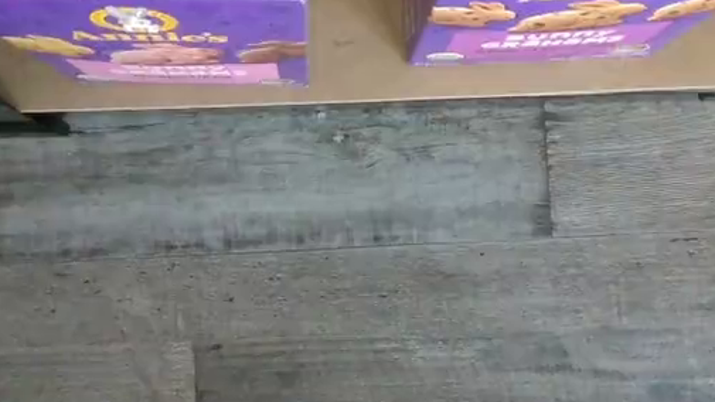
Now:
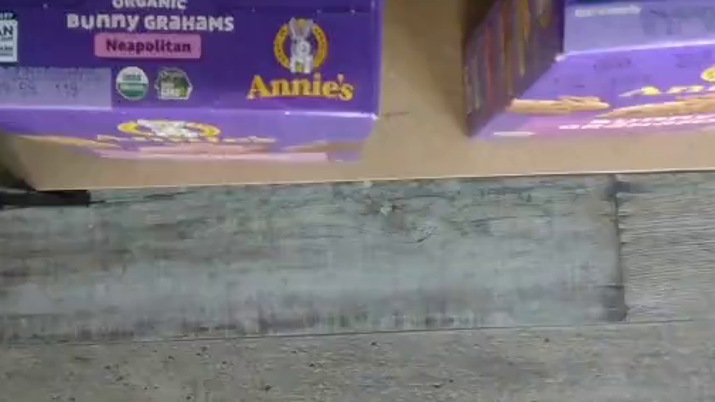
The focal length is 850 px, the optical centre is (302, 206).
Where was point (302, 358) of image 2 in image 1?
[262, 272]
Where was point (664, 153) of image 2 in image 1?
[580, 77]
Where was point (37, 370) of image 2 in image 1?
[21, 284]
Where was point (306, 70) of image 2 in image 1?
out of view
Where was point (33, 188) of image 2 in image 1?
[16, 109]
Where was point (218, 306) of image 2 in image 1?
[187, 226]
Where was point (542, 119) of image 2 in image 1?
[464, 34]
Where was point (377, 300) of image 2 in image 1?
[330, 220]
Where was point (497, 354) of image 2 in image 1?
[438, 267]
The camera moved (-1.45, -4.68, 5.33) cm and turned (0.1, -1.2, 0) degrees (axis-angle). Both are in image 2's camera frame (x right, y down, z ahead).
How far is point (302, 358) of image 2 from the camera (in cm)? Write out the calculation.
Same point in image 1: (262, 272)
Lens distortion: small
Without the rotation = (262, 272) rotated by (-0.1, 1.2, 0) degrees = (280, 273)
Disparity in y = 273 - 358 = -85 px
Pixels from centre = 273 - 206 = 67 px
Depth = (focal length * move down - pixels from centre * move ahead) / disparity = (850 * (-4.68) - 67 * 5.33) / (-85) = (-3978 - 357.11) / (-85) = -4335.11 / (-85) = 51.0 cm
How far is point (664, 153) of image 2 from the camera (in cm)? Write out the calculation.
Same point in image 1: (580, 77)
Lens distortion: small
Without the rotation = (580, 77) rotated by (-0.1, 1.2, 0) degrees = (600, 78)
Disparity in y = 78 - 153 = -75 px
Pixels from centre = 78 - 206 = -128 px
Depth = (focal length * move down - pixels from centre * move ahead) / disparity = (850 * (-4.68) - (-128) * 5.33) / (-75) = (-3978 - (-682.24)) / (-75) = -3295.76 / (-75) = 43.9 cm
